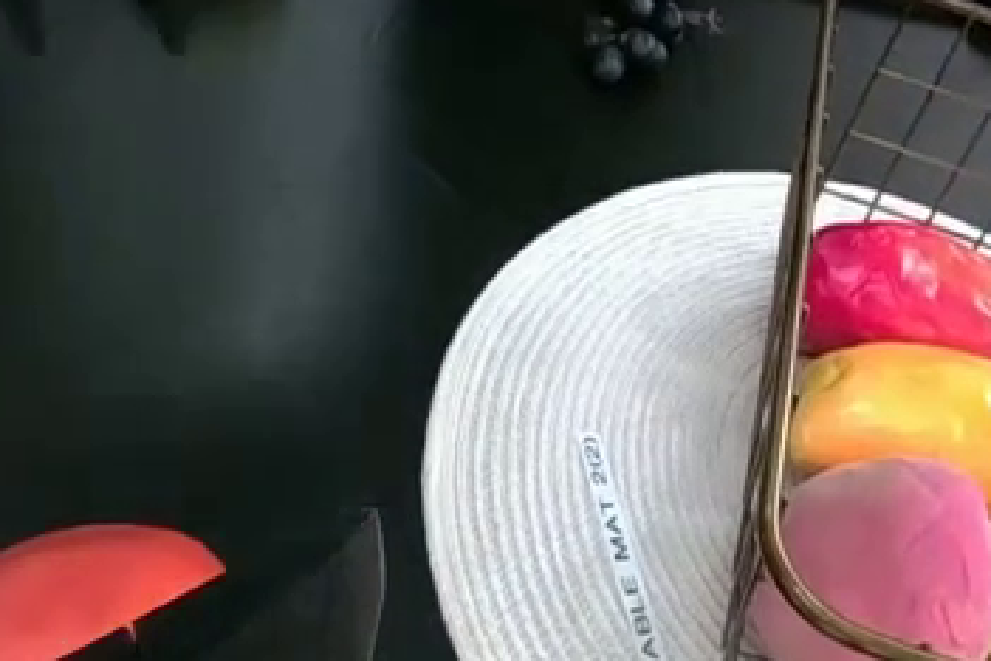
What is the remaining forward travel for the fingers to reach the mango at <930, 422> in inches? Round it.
Roughly 8 inches.
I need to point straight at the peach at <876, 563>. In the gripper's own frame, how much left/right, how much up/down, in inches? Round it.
Right: 2 inches, down: 3 inches.
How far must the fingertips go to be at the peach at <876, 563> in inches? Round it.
roughly 6 inches
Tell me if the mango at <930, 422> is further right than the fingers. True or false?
true
